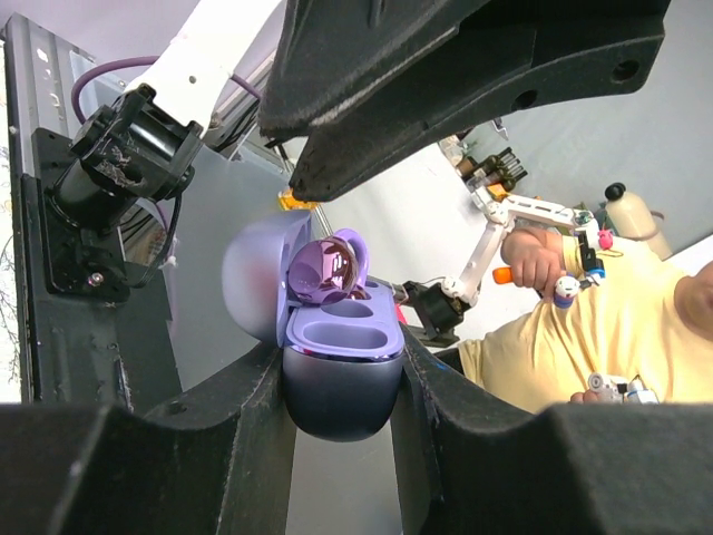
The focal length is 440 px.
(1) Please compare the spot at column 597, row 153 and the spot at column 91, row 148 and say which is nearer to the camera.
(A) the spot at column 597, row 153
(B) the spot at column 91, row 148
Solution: B
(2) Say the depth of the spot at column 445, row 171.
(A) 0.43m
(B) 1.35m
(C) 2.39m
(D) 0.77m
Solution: C
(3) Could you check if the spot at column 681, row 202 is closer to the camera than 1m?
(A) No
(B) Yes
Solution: A
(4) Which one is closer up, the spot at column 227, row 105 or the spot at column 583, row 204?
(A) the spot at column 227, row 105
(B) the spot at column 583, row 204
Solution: A
